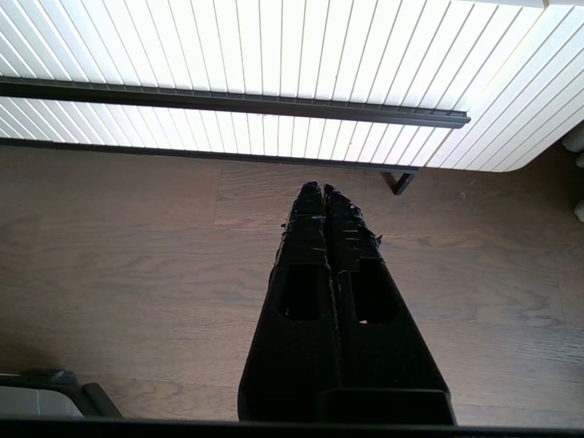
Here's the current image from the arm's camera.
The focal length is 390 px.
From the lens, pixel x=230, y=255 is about 690 mm away.
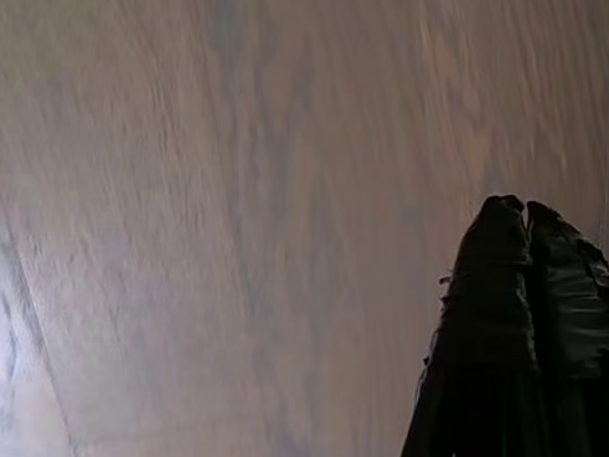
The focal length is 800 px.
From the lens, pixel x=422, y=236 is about 551 mm away.
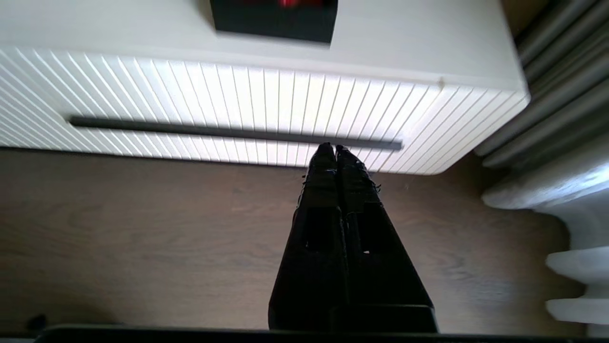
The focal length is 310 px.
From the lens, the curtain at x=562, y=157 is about 679 mm away.
